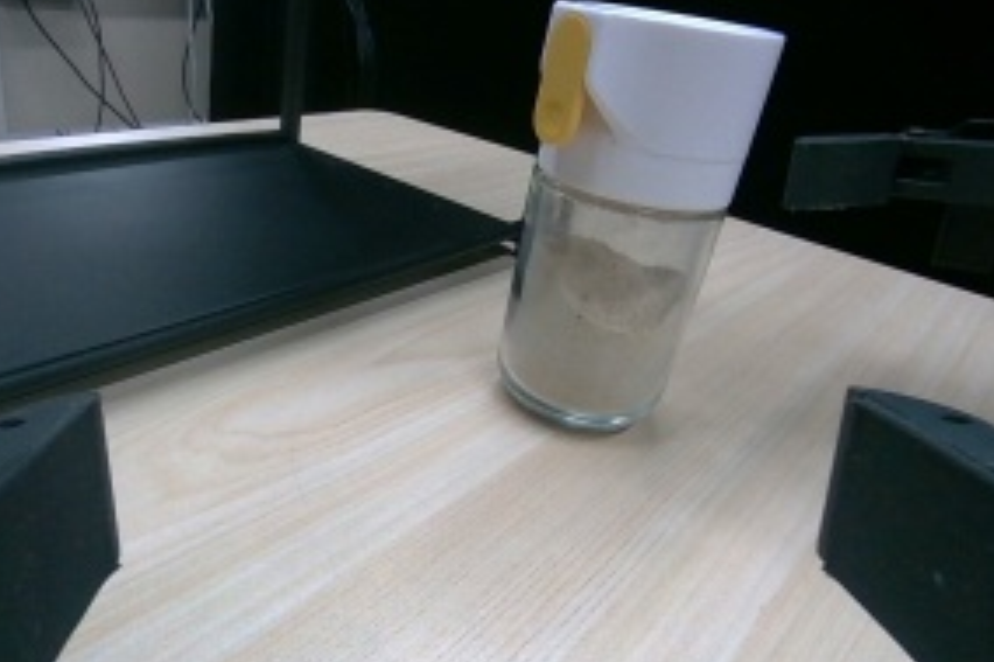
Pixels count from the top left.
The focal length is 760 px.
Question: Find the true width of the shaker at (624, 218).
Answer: 2.3 inches.

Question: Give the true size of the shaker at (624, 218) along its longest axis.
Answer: 5.1 inches.

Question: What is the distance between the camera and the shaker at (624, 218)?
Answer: 8.7 inches.

